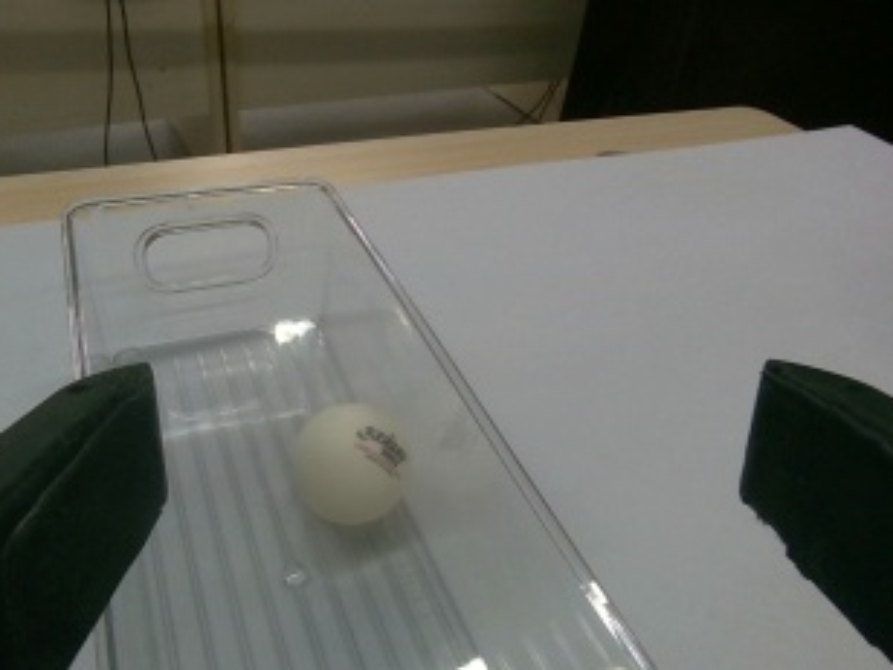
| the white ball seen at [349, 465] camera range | 8 inches |
